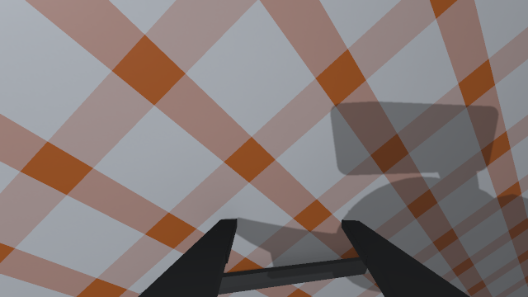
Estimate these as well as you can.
Only counting the approach direction, the spot at 280,213 is forward of the fingertip plane by 0.7 centimeters.
The remaining forward travel before the fingers are even with the pencil near 290,275 is 1.2 centimeters.
Depth aside, aligning with the pencil near 290,275 needs a move of 0.3 centimeters right and 3.6 centimeters down.
The forward offset of the spot at 515,167 from the gripper's fingertips along the tool axis is 3.8 centimeters.
In the camera picture, the vertical way to aim at the spot at 515,167 is up.
For the tool tip to get to the spot at 301,225, move it 0.8 centimeters right, 0.8 centimeters down and 1.2 centimeters forward.
The planar move that aligns the end effector with the spot at 280,213 is 0.3 centimeters left and 0.2 centimeters up.
